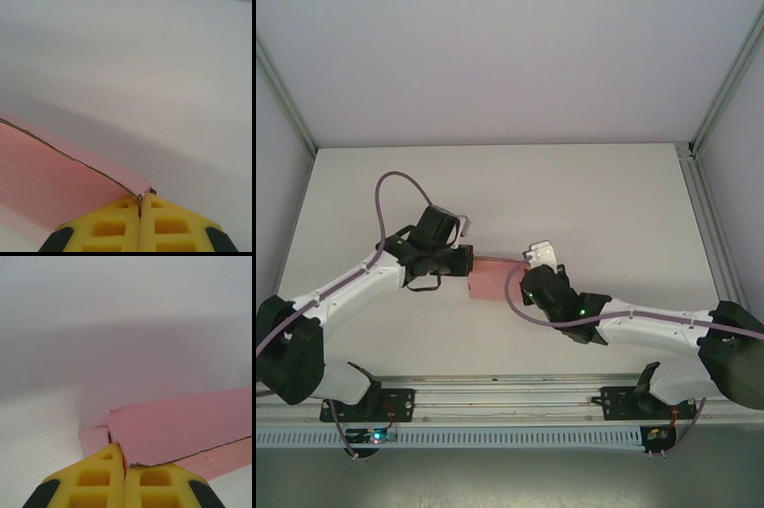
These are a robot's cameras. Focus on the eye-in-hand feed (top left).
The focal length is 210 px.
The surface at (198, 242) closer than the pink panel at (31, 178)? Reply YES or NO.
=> YES
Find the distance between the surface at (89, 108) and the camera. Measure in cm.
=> Approx. 26.4 cm
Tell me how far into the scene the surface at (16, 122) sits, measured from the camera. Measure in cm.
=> Approx. 25.3 cm
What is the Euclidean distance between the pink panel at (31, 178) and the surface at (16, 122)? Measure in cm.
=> Approx. 7.8 cm
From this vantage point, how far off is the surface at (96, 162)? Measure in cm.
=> Approx. 22.6 cm
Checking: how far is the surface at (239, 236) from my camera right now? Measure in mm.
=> Approx. 182 mm
